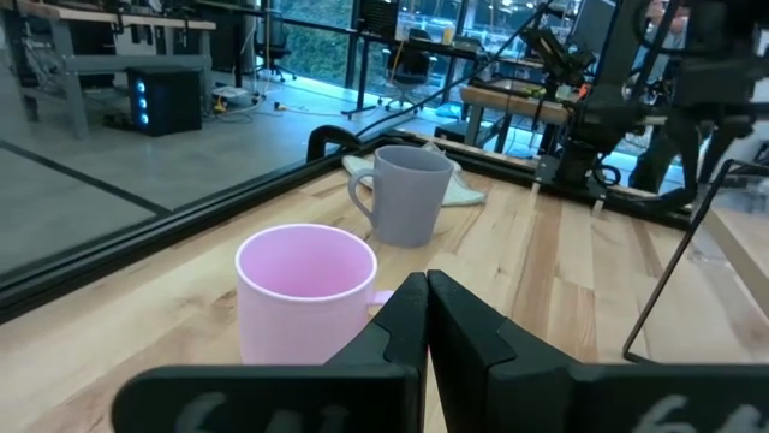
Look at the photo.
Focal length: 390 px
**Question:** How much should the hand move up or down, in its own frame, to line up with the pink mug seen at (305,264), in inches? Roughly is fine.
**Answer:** Move 3 inches down.

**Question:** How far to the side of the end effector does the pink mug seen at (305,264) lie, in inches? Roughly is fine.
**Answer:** Approximately 3 inches left.

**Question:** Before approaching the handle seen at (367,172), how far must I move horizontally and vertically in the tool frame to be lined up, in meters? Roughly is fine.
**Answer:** You'd move 0.03 meters left and 0.04 meters down.

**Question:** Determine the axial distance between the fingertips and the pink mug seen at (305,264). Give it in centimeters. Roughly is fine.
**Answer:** About 16 centimeters along the axis.

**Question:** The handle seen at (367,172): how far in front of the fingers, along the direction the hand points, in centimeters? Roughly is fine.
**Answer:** Roughly 33 centimeters ahead of the tips.

